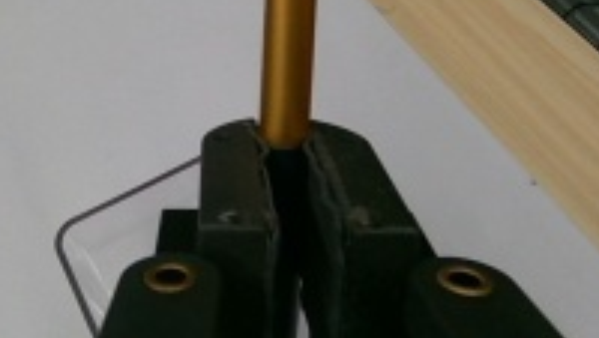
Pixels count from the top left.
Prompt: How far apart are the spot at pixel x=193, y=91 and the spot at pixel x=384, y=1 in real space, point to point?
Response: 140 mm

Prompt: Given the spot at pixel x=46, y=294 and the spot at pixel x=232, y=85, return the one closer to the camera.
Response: The spot at pixel x=46, y=294

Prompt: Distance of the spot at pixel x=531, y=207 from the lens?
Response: 310 mm

